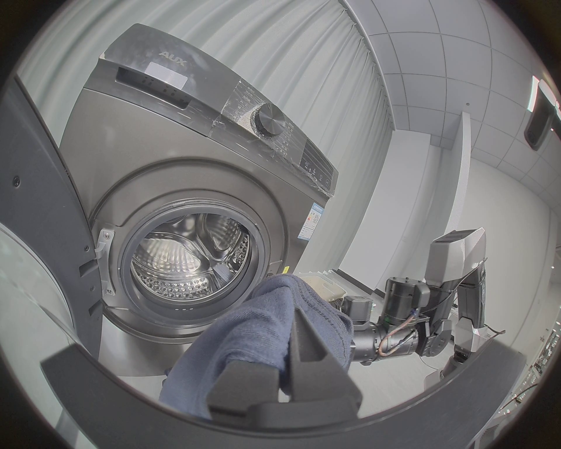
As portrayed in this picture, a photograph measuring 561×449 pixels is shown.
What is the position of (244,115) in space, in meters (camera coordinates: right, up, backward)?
(-0.058, 0.177, -0.212)

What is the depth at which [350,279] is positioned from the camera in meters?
2.25

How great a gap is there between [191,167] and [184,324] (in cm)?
36.1

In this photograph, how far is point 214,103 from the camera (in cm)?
17.4

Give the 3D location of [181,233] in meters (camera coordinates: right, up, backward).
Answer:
(-0.363, -0.034, -0.499)

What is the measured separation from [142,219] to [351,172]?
1.82m

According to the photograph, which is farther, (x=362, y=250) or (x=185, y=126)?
(x=362, y=250)

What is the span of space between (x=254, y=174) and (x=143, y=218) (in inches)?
8.09

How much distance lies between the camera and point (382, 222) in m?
2.13

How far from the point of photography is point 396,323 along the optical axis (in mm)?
162

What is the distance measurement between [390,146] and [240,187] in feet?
10.13

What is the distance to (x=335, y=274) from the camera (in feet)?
7.73

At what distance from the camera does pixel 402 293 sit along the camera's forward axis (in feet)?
0.54

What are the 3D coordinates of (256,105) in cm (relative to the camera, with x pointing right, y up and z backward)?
(-4.2, 20.6, -21.9)

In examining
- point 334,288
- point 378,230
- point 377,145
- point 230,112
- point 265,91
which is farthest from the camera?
point 378,230

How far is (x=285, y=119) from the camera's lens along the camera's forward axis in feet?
0.89

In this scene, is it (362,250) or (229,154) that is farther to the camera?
(362,250)

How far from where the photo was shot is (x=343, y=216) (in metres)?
1.82

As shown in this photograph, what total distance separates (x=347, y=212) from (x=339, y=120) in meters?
1.10

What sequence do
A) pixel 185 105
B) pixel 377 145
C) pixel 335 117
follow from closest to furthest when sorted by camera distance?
pixel 185 105 → pixel 335 117 → pixel 377 145

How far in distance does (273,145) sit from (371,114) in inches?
82.19

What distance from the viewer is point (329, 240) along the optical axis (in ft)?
6.00

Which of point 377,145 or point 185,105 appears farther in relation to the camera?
point 377,145
